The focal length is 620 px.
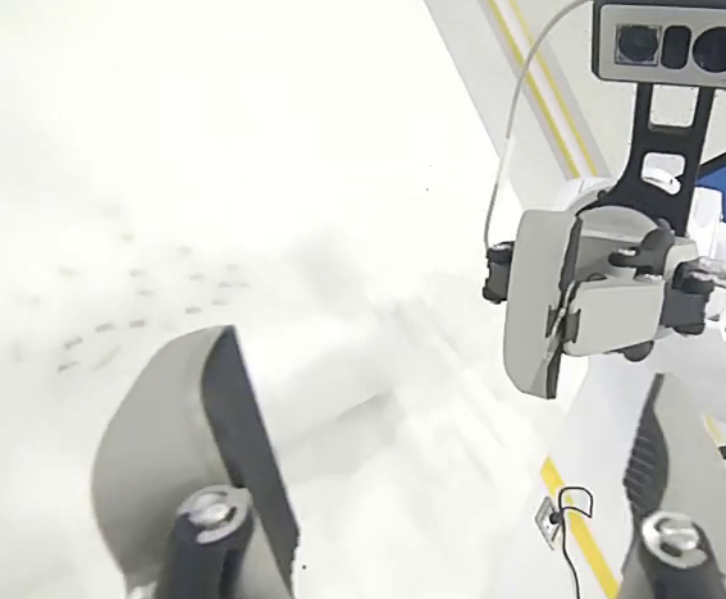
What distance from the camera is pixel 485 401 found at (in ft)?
1.577

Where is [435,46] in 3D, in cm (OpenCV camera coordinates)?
(7.2, -24.6, 62.8)

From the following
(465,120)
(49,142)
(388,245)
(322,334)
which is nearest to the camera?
(49,142)

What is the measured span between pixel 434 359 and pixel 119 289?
0.230 metres

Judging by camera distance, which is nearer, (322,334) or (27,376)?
(27,376)

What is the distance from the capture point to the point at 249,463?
0.104m

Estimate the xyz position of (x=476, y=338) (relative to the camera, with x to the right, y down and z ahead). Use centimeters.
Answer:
(9.4, 3.2, 50.3)

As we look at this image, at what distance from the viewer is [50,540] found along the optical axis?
23.0 centimetres

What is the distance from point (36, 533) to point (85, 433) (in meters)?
0.041

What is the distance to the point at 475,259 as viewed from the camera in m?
0.548

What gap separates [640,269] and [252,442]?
0.180m

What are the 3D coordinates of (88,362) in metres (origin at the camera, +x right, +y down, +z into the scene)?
(-0.110, 0.026, 0.265)

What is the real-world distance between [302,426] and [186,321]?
8.1cm

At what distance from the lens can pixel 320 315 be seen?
374 millimetres

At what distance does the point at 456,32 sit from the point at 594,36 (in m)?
2.439

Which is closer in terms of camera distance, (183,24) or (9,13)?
(9,13)

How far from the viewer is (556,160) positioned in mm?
2876

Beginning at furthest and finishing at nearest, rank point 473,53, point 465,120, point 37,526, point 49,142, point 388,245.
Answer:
point 473,53, point 465,120, point 388,245, point 49,142, point 37,526

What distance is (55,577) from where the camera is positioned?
8.87 inches

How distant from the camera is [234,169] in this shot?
365 mm

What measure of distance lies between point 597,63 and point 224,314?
0.675ft

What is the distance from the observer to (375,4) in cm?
56.4
